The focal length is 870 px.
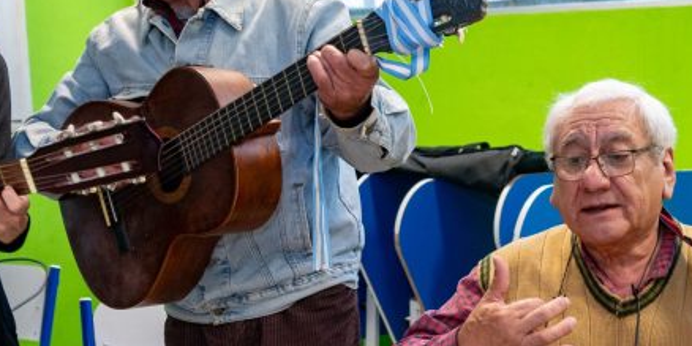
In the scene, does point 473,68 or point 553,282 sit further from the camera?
point 473,68

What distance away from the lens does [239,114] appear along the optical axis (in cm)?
150

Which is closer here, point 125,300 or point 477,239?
point 125,300

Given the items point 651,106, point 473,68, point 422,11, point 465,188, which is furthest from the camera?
point 473,68

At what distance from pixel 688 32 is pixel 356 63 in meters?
1.86

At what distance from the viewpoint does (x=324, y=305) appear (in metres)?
1.65

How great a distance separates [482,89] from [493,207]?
33.2 inches

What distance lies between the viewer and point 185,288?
1.65 metres

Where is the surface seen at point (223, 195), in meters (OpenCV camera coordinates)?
(-0.21, 0.04, 1.51)

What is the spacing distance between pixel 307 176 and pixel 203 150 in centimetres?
22

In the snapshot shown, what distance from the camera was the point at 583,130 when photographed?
155cm

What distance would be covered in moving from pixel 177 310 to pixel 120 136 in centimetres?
40

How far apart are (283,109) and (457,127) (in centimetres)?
203

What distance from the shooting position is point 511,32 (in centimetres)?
325

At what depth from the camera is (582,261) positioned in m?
1.59

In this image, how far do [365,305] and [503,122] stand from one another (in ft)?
2.90

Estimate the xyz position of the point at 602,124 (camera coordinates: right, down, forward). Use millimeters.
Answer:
(444, -86, 1537)

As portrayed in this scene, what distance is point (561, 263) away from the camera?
1609 millimetres

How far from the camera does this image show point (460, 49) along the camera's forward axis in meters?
3.39

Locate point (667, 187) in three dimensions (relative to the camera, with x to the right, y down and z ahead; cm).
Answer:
(57, 2, 158)

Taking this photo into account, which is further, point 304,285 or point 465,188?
point 465,188

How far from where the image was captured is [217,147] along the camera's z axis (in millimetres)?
1516

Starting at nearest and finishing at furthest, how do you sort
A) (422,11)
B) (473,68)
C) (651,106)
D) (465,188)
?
(422,11)
(651,106)
(465,188)
(473,68)
